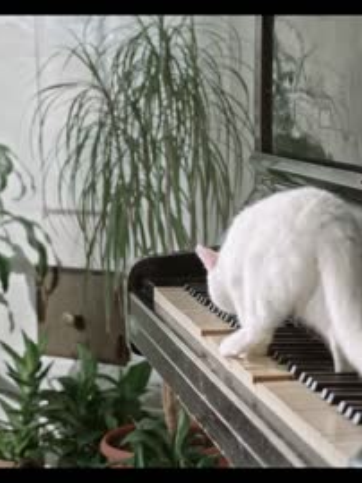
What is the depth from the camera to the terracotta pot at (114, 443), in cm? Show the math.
Edge pixels: (123, 425), (123, 467)
True size parallel to the image plane: about 9.5 cm
Size in pixels = 467 - 425 = 42 px
Focal length: about 1150 px
Depth = focal length * true size / size in pixels = 1150 * 9.5 / 42 = 260.1 cm
